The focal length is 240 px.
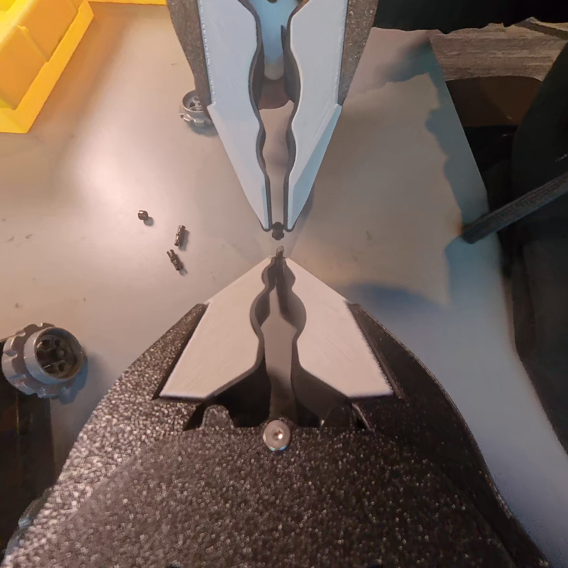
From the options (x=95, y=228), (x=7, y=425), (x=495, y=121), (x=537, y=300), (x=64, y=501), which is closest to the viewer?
(x=64, y=501)

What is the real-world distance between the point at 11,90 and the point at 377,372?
0.311 meters

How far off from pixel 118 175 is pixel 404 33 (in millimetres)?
346

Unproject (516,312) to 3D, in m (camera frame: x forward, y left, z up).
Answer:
(0.160, -0.156, -0.019)

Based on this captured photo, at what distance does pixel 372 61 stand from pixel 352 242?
8.79 inches

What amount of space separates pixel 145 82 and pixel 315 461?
338mm

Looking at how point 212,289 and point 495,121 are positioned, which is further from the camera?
point 495,121

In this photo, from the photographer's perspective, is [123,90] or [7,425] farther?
[123,90]

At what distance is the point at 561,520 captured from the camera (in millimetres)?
124

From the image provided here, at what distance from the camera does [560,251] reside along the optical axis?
0.432ft

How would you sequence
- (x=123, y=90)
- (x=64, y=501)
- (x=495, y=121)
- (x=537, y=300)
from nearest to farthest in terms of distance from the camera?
(x=64, y=501) → (x=537, y=300) → (x=123, y=90) → (x=495, y=121)

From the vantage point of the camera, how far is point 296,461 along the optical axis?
48mm

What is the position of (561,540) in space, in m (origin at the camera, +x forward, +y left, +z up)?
(0.122, -0.141, -0.131)

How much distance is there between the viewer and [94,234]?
0.589 ft

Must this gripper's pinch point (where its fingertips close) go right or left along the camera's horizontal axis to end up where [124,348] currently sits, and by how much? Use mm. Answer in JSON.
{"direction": "left", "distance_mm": 101}

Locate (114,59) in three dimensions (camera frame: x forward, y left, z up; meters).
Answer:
(0.250, 0.178, 0.235)

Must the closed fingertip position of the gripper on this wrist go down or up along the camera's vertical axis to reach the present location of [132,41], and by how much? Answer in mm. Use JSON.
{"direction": "up", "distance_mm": 250}

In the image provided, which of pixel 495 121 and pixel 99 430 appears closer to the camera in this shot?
pixel 99 430

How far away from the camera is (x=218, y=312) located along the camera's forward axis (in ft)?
0.302

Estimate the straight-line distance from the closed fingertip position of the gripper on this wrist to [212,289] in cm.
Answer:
5.5

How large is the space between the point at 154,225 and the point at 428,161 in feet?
0.773

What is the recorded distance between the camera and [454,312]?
16.3 cm

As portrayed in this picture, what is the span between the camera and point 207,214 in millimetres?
187

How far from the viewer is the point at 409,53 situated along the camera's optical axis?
0.260 meters

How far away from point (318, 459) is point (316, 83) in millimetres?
144

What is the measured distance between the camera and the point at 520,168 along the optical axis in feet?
0.547

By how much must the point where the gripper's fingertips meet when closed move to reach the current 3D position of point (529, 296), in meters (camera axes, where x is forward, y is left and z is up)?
(0.003, -0.160, -0.023)
